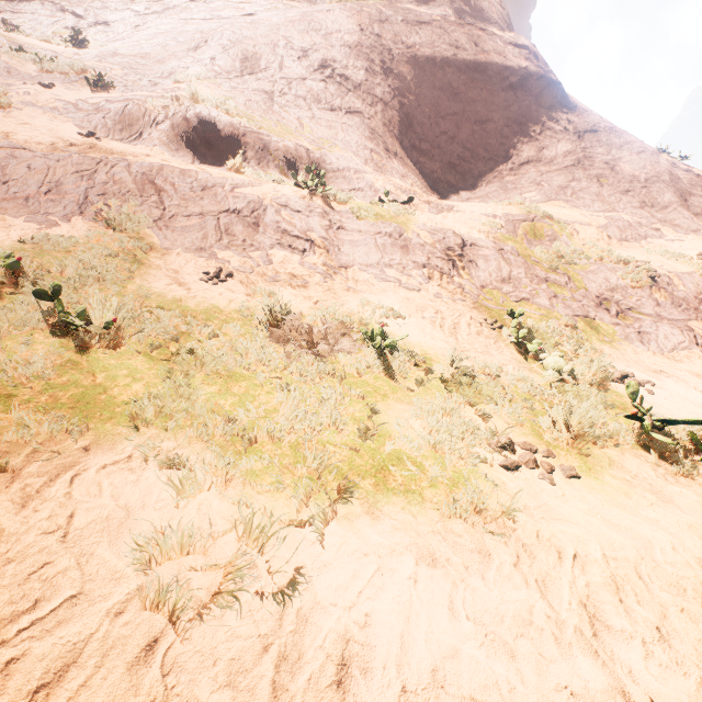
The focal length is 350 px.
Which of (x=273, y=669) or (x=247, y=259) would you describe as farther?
(x=247, y=259)

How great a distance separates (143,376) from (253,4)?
24.4 metres

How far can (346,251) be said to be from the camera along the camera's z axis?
6.75 m

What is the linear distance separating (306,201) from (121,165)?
11.4 ft

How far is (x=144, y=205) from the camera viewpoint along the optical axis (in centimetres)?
630

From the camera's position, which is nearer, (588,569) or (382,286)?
(588,569)

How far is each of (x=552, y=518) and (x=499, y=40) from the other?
20.2 m

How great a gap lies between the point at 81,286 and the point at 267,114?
888 centimetres

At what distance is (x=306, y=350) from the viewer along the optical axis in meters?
4.13

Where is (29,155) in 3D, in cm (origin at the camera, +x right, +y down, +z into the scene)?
(-590, -359, 644)

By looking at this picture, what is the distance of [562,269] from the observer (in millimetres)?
8305

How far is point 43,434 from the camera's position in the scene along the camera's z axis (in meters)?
2.28

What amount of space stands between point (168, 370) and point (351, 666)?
2.68 m

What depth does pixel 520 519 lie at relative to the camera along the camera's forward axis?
97.4 inches

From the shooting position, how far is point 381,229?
7.37 metres

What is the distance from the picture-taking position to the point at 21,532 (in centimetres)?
172

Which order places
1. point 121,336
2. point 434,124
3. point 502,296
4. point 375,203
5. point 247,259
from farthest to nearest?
point 434,124
point 375,203
point 502,296
point 247,259
point 121,336

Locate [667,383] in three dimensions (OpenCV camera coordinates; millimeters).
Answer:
(5582, 571, 6191)

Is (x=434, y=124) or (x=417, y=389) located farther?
(x=434, y=124)

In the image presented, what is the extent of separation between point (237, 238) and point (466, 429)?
5.08m

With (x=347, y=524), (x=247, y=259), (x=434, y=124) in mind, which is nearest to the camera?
(x=347, y=524)

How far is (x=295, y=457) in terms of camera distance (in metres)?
2.58

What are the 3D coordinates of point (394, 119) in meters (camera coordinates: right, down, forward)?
(1.57, -8.43, 12.75)
